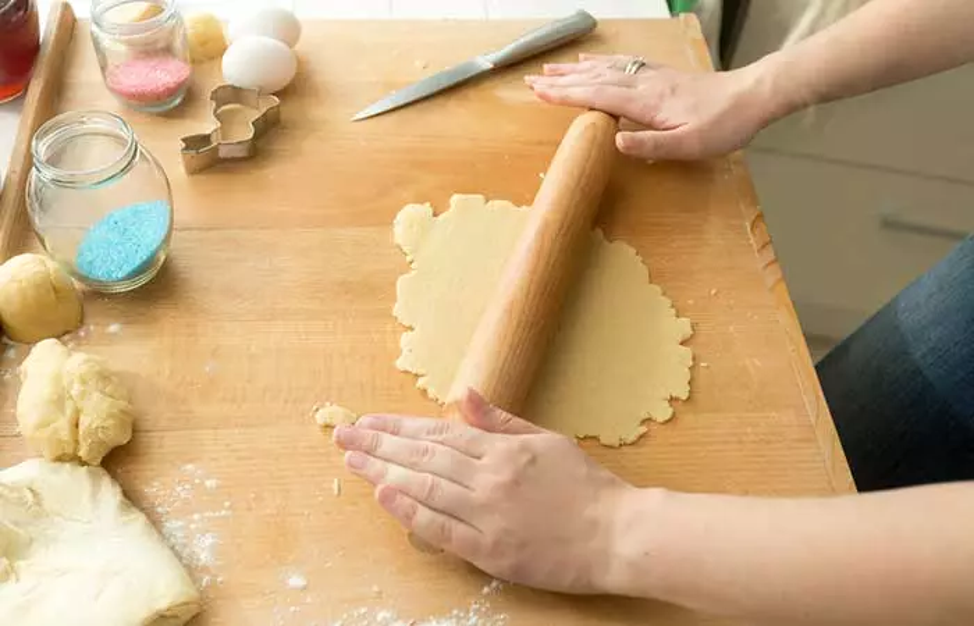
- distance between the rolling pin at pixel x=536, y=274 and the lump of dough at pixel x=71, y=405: 34.3 cm
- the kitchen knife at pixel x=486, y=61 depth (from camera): 131.8 cm
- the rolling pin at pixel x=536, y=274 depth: 111.7 cm
